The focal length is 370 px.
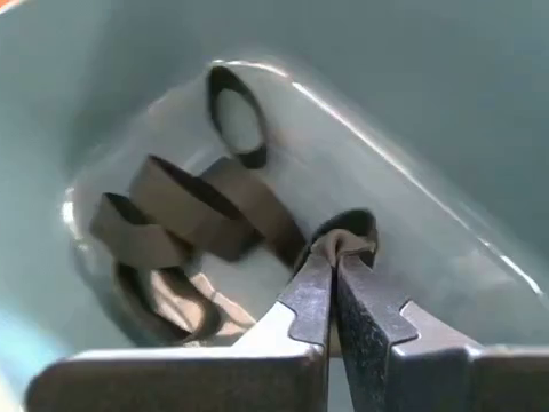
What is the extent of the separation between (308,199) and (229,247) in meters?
0.045

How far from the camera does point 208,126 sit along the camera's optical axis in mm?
199

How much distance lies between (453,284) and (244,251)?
3.85 inches

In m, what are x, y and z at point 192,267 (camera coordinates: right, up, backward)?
(-0.037, -0.028, -0.175)

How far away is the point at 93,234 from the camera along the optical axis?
182 mm

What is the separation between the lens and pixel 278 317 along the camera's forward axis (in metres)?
0.067

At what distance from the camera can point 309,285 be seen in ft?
0.266

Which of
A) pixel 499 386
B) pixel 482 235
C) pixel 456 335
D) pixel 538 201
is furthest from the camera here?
pixel 482 235

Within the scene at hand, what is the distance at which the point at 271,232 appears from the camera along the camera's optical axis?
0.537 ft

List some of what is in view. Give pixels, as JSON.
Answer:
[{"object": "black rubber band", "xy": [342, 234]}]

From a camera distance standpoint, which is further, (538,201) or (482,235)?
(482,235)

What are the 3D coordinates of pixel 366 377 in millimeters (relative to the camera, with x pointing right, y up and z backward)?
(18, -33, -70)

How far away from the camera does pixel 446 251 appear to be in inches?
6.70

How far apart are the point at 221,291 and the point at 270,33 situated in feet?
0.441

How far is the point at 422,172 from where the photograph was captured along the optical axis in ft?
0.596

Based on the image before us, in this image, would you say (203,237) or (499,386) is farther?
(203,237)

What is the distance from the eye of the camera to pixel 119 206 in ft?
0.572

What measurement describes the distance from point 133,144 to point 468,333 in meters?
0.187
